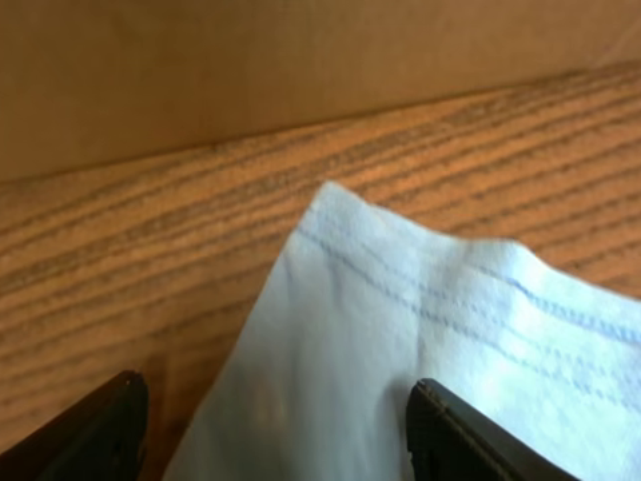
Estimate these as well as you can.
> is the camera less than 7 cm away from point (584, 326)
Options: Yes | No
No
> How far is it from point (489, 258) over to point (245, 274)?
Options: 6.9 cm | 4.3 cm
6.9 cm
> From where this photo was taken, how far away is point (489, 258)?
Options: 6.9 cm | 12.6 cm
12.6 cm
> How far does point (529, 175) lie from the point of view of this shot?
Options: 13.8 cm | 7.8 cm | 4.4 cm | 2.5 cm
13.8 cm
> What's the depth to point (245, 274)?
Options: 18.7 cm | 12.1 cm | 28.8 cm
12.1 cm
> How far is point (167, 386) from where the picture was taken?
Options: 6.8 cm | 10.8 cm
10.8 cm
